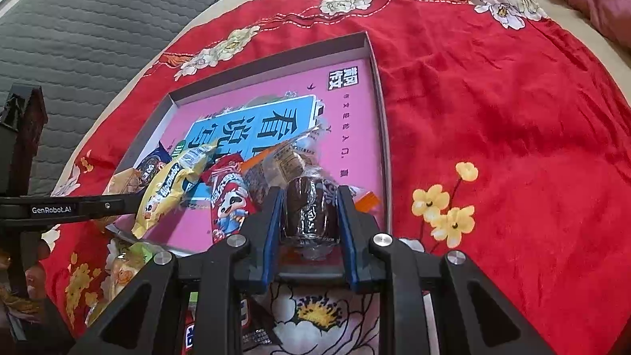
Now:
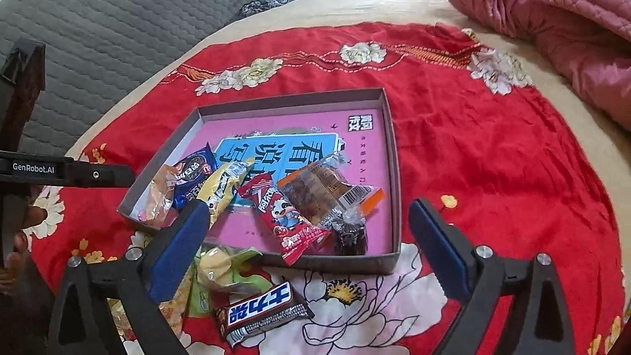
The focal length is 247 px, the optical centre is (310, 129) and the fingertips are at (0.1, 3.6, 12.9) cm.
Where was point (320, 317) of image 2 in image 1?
[290, 344]
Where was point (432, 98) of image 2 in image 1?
[431, 37]
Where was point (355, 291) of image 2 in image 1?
[335, 313]
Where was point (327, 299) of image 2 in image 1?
[297, 322]
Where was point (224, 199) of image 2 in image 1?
[170, 197]
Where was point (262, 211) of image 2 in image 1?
[212, 206]
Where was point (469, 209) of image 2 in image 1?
[494, 179]
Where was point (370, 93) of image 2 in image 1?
[352, 41]
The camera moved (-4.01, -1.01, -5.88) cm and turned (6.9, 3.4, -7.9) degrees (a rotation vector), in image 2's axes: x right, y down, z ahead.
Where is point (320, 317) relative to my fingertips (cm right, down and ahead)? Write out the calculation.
Match in image 1: (290, 344)
Lens distortion: too large to triangulate
Depth by eye ≈ 13.9 cm
Right of the camera ≈ 0.7 cm
Down from the camera ≈ 13.5 cm
Offset = (right, down, depth) - fingertips = (0.7, 13.5, 13.9) - (0.1, 3.6, 12.9) = (0.6, 9.9, 1.0) cm
Between the fingers? no
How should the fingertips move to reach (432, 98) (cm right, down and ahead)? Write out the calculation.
Match in image 1: (431, 37)
Lens distortion: too large to triangulate
Depth by eye ≈ 29.9 cm
Right of the camera ≈ 16.3 cm
Down from the camera ≈ -4.2 cm
Offset = (right, down, depth) - fingertips = (16.3, -4.2, 29.9) - (0.1, 3.6, 12.9) = (16.2, -7.8, 17.0) cm
Between the fingers? no
